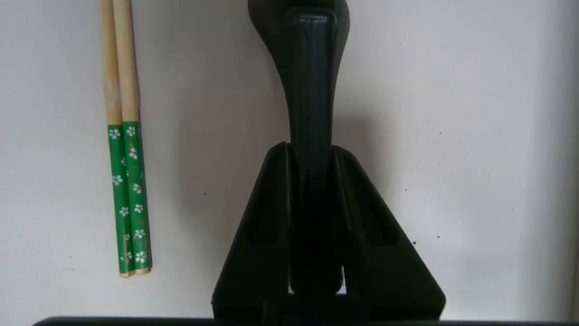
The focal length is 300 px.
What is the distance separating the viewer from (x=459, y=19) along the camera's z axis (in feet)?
0.50

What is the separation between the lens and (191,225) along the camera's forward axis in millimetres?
148

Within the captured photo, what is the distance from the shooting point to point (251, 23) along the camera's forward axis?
14.6 cm

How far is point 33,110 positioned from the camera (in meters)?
0.14

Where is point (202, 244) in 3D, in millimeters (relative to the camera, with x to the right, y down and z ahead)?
(-43, 42, 148)

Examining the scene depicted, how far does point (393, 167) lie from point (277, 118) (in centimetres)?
6.4

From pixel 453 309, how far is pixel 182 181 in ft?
0.51

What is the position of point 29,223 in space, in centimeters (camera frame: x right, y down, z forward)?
(-12.7, 3.0, 14.3)

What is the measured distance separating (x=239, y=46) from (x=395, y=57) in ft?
0.26

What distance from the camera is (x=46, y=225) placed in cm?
14.4

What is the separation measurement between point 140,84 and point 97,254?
0.285ft

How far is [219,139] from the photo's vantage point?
14.7 centimetres

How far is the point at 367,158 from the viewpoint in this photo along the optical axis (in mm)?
151

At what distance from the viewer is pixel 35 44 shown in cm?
14.0
